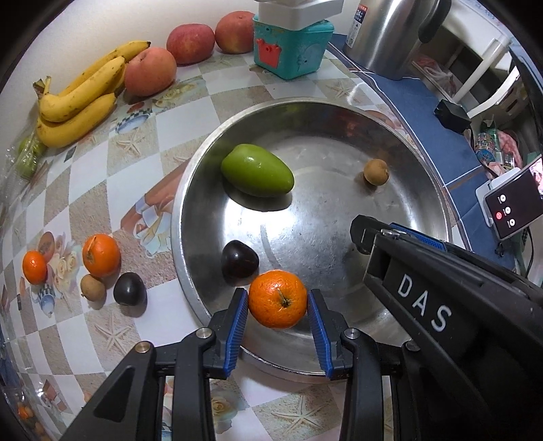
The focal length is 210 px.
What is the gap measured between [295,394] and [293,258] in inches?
4.56

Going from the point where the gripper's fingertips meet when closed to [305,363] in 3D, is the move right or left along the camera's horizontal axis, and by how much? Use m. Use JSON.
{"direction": "right", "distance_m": 0.021}

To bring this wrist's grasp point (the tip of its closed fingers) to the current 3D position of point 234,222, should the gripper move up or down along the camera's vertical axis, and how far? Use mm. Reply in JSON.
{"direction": "up", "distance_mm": 47}

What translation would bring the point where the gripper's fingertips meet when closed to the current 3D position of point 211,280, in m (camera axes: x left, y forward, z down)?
(0.043, 0.006, -0.007)

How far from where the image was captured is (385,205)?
0.180 metres

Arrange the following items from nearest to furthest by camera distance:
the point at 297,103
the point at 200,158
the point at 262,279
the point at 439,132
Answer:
the point at 262,279
the point at 200,158
the point at 297,103
the point at 439,132

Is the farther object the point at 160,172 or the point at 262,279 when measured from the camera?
the point at 160,172

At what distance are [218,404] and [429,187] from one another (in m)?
0.274

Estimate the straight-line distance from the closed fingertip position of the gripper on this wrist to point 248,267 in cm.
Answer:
2.5

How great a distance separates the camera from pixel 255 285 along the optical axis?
11.3 centimetres

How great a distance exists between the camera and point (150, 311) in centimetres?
14.2

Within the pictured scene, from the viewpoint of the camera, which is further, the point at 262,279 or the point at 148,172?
the point at 148,172

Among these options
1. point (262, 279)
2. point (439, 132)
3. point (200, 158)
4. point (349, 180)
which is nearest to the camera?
point (262, 279)

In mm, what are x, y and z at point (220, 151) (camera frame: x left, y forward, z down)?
(43, 149, -68)

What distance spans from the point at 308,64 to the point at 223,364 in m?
0.303

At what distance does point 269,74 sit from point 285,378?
1.053ft

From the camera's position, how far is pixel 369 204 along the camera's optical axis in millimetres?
179

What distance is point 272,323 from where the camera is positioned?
0.347ft

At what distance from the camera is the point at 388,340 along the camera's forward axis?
0.134 meters

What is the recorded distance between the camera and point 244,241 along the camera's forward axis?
0.161 metres

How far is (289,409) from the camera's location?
132 mm

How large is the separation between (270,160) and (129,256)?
0.473 feet

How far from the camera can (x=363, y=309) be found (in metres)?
0.157

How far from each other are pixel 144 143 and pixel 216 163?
10.3cm

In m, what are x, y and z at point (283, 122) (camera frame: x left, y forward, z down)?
(-0.008, 0.168, -0.105)

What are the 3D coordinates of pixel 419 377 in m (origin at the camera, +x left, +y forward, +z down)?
(-0.048, 0.045, 0.046)
